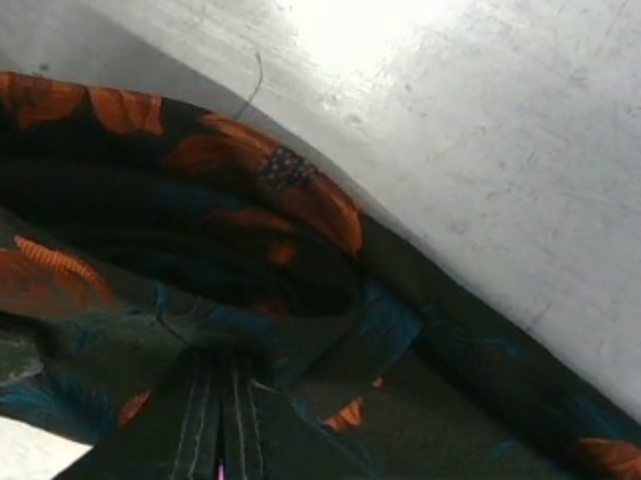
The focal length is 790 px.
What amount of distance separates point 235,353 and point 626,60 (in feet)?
0.252

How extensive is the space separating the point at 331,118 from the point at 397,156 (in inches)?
0.54

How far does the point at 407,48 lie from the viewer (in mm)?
133

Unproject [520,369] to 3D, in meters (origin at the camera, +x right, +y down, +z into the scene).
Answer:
(0.036, 0.024, 0.150)

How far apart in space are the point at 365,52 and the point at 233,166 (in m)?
0.031

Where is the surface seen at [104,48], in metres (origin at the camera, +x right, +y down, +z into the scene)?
(-0.043, -0.038, 0.152)

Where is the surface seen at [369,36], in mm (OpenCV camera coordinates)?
(8, -34, 134)

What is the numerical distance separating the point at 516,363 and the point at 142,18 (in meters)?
0.095

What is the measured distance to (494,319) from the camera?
15.1 cm

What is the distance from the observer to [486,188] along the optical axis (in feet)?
0.465

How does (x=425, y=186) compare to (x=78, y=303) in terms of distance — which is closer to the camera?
(x=78, y=303)

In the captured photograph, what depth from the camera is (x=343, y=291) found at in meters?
0.147

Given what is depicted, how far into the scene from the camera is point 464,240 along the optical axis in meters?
0.148

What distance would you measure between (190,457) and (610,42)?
0.285 ft

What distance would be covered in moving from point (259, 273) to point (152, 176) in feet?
0.089

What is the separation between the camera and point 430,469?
0.155 meters

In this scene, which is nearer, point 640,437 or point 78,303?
point 78,303

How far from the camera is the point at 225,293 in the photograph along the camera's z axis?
14.6 cm

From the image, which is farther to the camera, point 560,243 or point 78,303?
point 560,243

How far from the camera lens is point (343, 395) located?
15.3cm

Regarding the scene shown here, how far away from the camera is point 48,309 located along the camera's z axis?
0.391 ft
